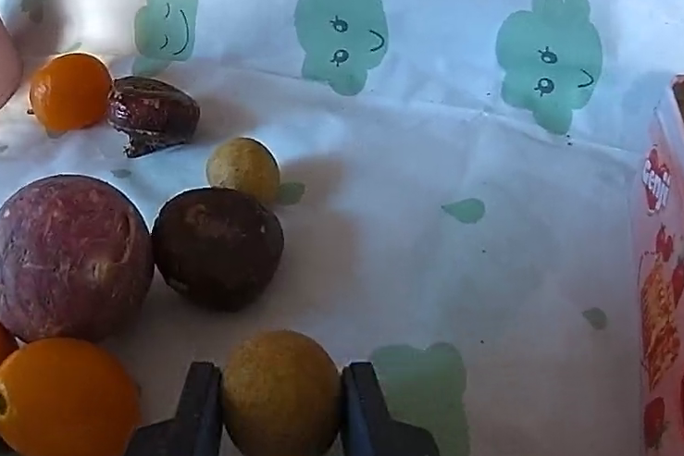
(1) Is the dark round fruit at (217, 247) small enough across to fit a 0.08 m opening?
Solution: yes
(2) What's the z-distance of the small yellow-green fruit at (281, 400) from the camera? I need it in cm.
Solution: 10.8 cm
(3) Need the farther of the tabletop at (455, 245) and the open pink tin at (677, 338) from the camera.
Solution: the tabletop
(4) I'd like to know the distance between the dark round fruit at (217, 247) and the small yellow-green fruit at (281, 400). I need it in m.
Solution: 0.063 m
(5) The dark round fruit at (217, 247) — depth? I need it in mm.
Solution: 161 mm
